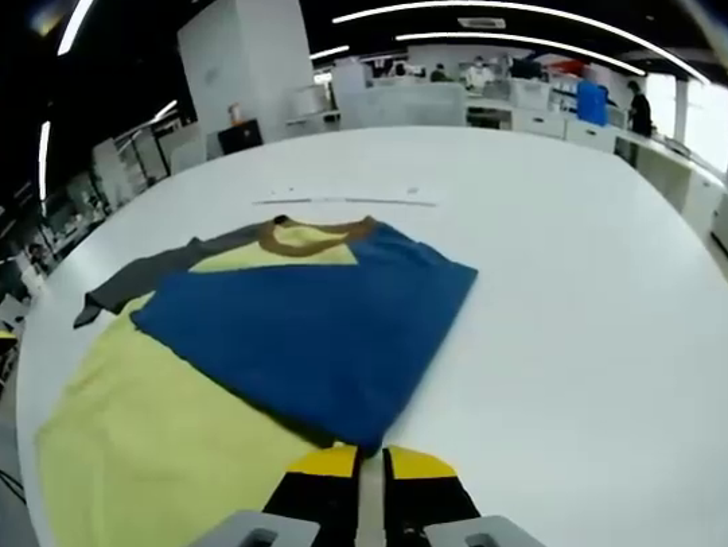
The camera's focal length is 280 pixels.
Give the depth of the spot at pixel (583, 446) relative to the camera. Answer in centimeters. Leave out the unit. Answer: 8.9
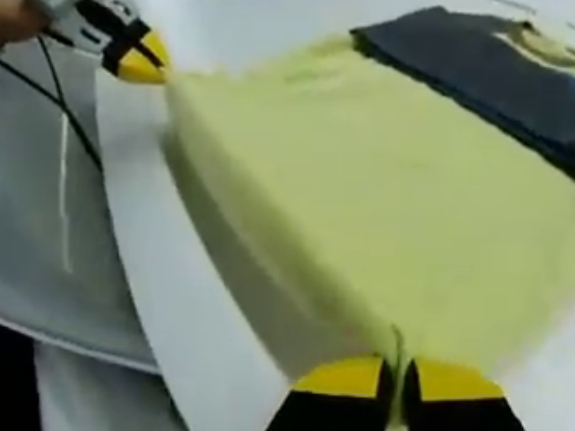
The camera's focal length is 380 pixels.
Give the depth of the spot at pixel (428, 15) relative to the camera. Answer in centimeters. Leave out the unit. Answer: 40.3
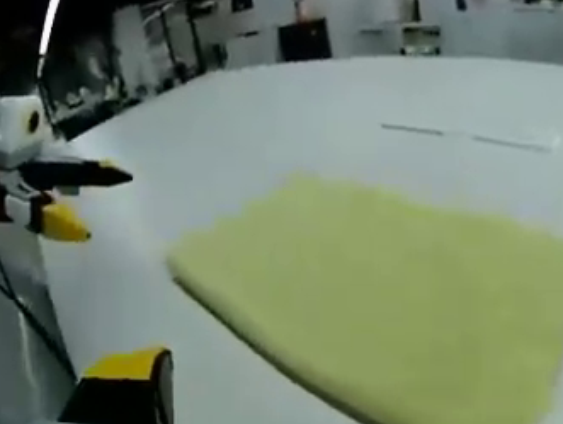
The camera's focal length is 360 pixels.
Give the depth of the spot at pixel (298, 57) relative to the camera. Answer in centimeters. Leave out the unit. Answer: 276.8
